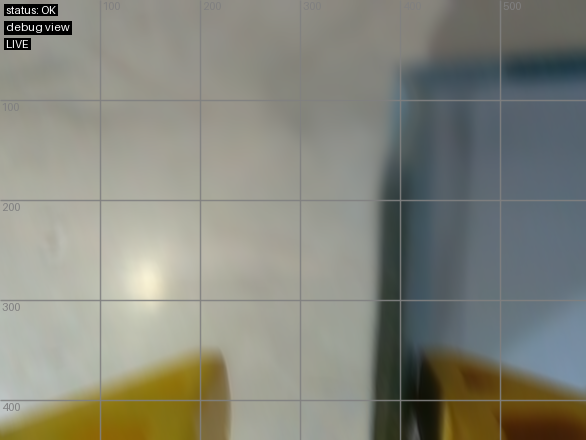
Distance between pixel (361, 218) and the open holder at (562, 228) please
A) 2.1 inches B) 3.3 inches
A
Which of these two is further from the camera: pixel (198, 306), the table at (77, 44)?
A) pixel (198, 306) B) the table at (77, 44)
A
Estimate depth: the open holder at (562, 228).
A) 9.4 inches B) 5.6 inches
B
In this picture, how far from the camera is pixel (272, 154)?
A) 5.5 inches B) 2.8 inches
A
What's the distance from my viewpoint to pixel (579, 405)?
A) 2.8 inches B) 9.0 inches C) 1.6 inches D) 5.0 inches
A
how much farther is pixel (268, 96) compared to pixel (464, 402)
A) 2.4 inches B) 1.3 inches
A
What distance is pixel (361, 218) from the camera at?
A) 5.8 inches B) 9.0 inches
A
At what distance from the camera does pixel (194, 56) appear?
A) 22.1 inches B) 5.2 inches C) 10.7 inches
B
